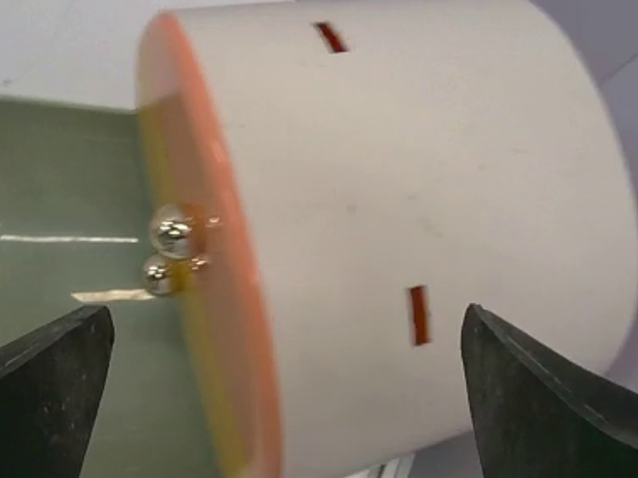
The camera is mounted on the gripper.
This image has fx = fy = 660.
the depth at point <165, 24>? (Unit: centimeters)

25.7

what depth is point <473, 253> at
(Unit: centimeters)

24.6

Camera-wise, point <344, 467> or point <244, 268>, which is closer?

point <244, 268>

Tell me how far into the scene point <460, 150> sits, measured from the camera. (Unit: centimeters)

25.0

